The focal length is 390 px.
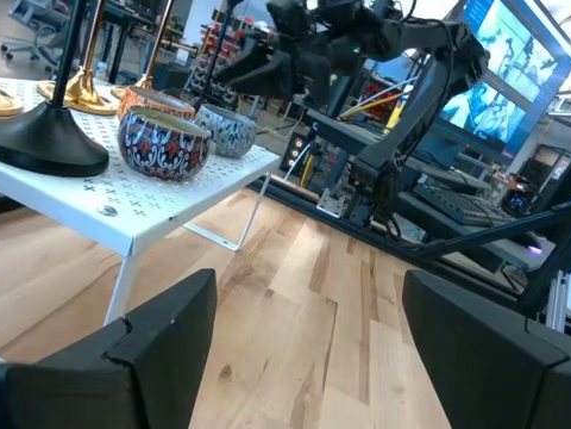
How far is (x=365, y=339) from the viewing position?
1.289 feet

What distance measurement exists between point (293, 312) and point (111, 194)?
0.763 feet

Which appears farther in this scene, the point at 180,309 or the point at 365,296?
the point at 365,296

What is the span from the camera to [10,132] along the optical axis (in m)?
0.191

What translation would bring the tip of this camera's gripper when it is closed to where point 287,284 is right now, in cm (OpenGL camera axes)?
(-0.6, -5.6, -31.1)

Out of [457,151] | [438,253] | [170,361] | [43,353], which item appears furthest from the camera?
[457,151]

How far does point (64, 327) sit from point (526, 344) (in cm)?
28.4

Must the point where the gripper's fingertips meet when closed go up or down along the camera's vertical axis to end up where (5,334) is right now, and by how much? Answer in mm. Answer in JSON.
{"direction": "down", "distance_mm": 58}

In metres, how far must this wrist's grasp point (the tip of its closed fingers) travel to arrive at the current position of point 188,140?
0.160

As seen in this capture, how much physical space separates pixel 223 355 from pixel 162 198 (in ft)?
0.476

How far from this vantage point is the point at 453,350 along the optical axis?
8.2cm

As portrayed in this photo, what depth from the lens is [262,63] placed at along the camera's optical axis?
451 millimetres

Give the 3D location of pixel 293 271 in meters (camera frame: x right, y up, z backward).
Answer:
(0.009, -0.066, -0.449)

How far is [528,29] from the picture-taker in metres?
0.898

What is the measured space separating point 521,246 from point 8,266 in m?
0.826

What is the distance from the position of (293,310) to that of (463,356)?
0.314 m

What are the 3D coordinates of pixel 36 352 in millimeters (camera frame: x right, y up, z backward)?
(-160, -88, -241)

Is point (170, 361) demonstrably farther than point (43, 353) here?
No

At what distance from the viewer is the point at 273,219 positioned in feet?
1.839

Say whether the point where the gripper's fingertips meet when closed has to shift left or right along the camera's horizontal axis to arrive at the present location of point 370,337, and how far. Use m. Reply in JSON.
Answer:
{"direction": "right", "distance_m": 0.080}

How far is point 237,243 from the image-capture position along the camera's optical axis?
1.496 feet

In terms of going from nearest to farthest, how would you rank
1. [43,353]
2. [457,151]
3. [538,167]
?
[43,353], [457,151], [538,167]

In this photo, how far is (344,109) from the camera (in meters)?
1.214

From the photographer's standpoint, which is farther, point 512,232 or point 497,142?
point 497,142

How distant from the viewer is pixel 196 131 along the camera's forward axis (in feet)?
0.832

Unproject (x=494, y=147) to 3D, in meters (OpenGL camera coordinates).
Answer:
(0.568, 0.183, -1.057)

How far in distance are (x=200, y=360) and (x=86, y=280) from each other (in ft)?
0.855
